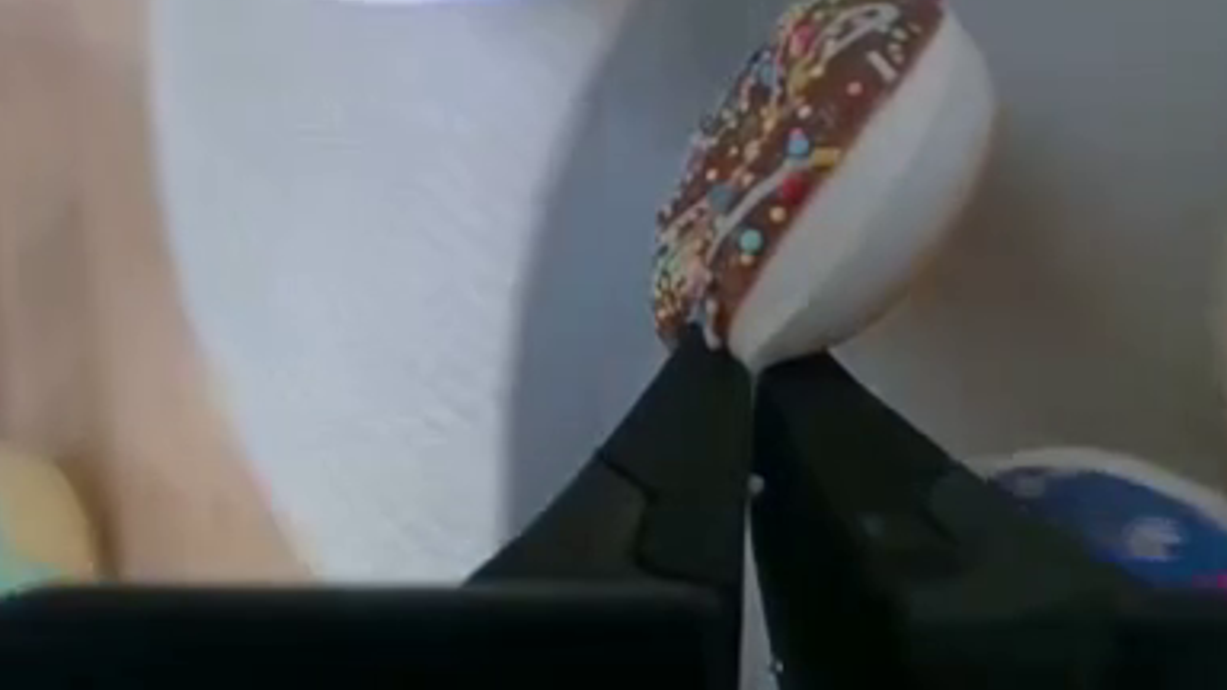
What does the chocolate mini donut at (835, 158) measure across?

3.8cm

